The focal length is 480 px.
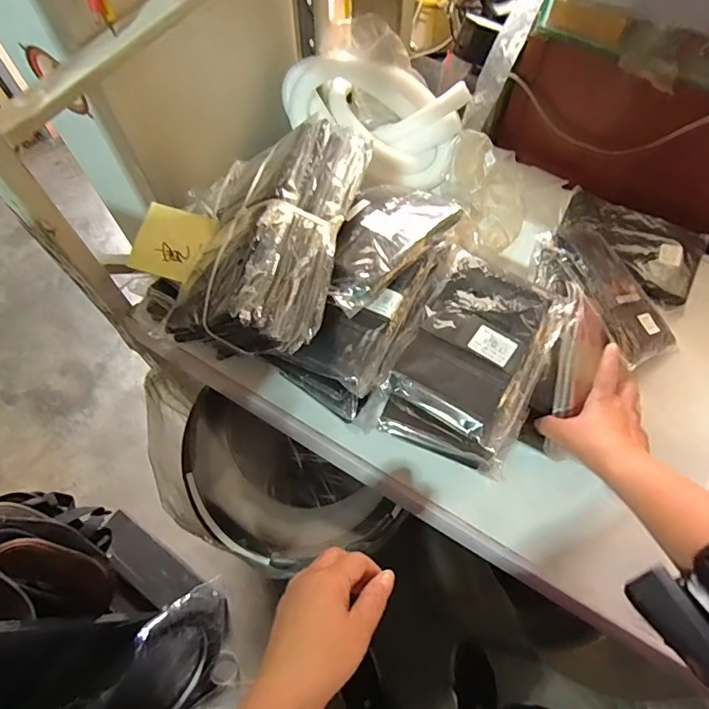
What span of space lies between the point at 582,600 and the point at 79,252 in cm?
63.6

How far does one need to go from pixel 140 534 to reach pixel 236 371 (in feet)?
2.53

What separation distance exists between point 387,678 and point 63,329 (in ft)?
4.27

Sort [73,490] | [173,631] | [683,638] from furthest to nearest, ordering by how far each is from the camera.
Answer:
[73,490], [173,631], [683,638]

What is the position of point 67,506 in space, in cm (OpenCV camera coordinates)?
(-49.3, 26.1, 83.1)

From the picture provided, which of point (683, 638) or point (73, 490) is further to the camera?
point (73, 490)

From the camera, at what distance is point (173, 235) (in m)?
0.56

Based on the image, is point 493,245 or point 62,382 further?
point 62,382

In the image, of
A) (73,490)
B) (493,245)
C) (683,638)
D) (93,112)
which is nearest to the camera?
(683,638)

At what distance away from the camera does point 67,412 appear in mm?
1312

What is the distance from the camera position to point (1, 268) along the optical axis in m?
1.51

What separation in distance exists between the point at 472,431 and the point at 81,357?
1335 millimetres

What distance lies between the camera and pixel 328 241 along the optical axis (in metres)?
0.49

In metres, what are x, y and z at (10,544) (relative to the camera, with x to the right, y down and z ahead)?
(-0.502, 0.278, 0.706)

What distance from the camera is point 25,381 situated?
1366 millimetres

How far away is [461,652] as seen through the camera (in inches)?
41.17

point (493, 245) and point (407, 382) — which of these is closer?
point (407, 382)

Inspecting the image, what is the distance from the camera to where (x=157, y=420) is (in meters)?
0.69

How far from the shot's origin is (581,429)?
0.46m

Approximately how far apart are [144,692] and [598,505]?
39.42 inches

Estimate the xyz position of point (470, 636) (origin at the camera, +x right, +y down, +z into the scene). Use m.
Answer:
(0.257, 0.624, 1.070)

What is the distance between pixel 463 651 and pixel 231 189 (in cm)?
103.1

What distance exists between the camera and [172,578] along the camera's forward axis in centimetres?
112.0
